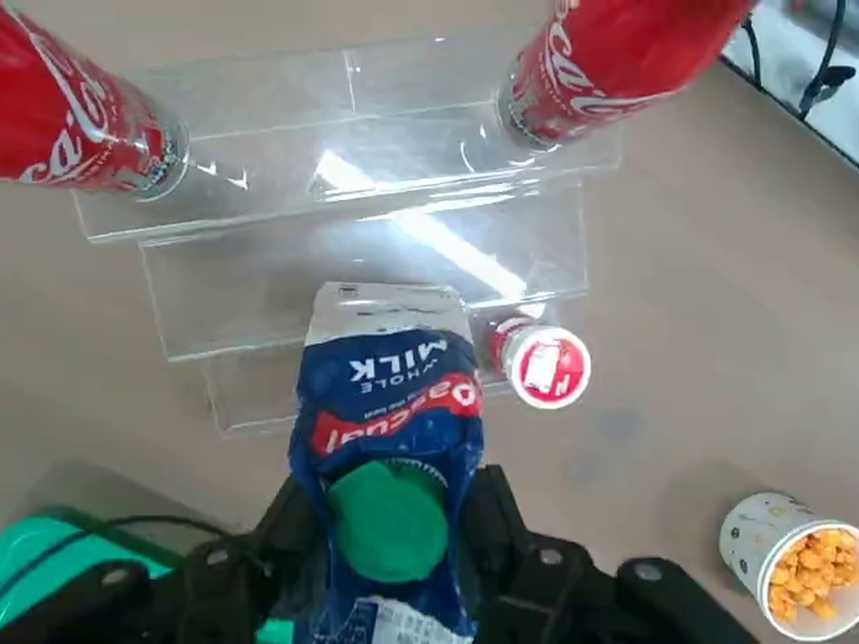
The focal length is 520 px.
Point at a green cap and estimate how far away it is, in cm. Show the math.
Position in the image: (385, 503)
Edge pixels: (382, 462), (396, 583)
Size in pixels = √((396 - 382)² + (583 - 462)²) = 122 px
True size ≈ 2.7 cm
Distance = focal length × true size / size in pixels = 520 × 2.7 / 122 = 11.5 cm
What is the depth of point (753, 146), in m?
0.45
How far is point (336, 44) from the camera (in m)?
0.40
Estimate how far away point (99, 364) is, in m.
0.42
